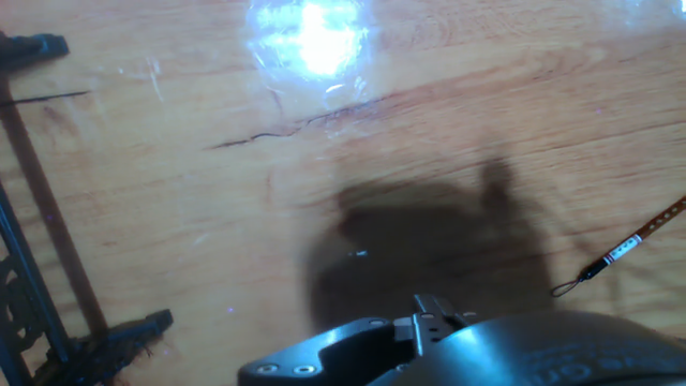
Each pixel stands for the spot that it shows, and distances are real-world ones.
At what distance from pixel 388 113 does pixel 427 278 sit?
0.151 m

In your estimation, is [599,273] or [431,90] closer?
[431,90]

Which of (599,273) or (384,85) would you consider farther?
(599,273)

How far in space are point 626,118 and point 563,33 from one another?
0.092m

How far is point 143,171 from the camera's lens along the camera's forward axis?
409mm

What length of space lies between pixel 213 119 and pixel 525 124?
263 mm

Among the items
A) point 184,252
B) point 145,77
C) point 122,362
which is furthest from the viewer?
point 184,252

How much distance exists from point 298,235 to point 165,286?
0.413 ft

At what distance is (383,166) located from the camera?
416 millimetres

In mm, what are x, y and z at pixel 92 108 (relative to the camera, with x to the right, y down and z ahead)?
(-211, -71, 399)

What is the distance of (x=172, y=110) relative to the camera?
0.401 meters

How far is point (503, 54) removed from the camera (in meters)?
0.403

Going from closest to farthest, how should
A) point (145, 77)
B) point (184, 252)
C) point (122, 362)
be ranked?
point (122, 362)
point (145, 77)
point (184, 252)

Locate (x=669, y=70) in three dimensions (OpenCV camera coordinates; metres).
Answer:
(0.270, -0.105, 0.410)

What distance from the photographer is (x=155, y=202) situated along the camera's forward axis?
41.5 cm

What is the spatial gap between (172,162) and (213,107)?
0.059 metres

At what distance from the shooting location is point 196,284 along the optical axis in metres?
0.430

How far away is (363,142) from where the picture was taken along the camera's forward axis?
1.352ft

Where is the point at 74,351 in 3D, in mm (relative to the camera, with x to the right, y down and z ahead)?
(-212, 120, 374)

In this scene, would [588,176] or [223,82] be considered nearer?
[223,82]

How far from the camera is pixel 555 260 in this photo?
43.7 cm

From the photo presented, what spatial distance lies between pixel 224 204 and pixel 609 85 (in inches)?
13.45

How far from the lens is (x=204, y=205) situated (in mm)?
417
